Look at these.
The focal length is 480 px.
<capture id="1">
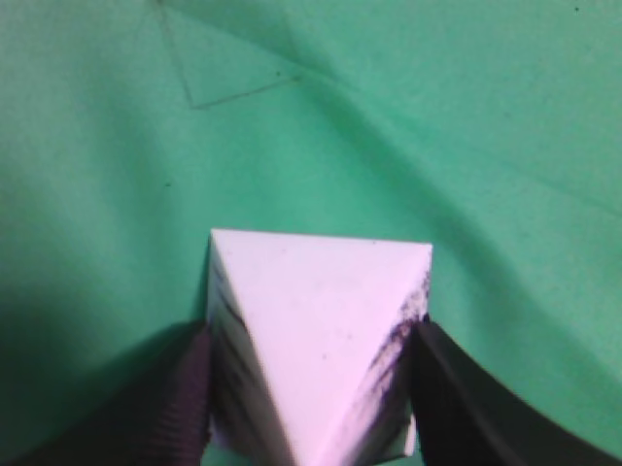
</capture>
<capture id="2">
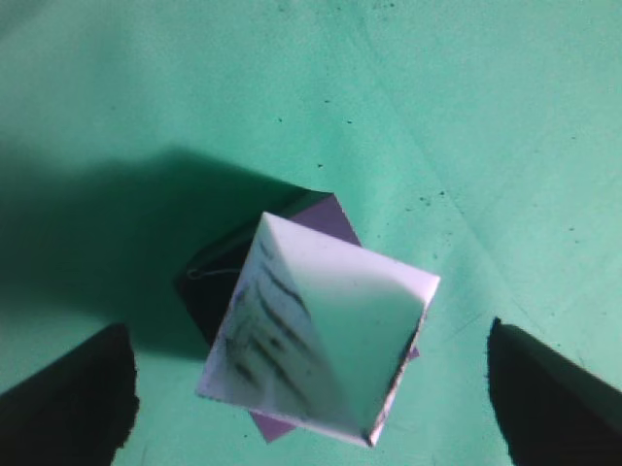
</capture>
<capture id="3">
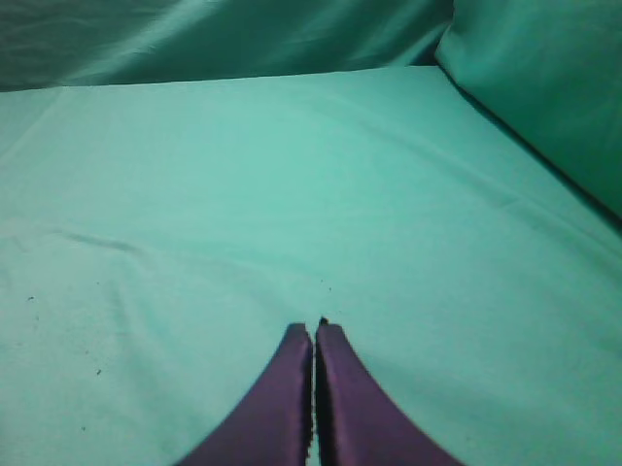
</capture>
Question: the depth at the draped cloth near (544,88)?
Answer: About 15.3 inches from the camera.

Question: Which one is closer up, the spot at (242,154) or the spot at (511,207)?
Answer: The spot at (511,207), I think.

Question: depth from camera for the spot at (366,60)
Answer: 23.8 inches.

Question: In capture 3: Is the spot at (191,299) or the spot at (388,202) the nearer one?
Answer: The spot at (191,299) is nearer.

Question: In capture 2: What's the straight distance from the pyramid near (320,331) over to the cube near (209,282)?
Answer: ~2.1 inches

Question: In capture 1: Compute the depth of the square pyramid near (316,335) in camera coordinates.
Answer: The depth is 4.2 inches.

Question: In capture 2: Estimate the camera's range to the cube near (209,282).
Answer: The depth is 6.3 inches.

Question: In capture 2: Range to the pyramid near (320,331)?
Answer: That's 4.9 inches.

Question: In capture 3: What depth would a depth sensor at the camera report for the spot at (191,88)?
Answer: Roughly 23.6 inches.

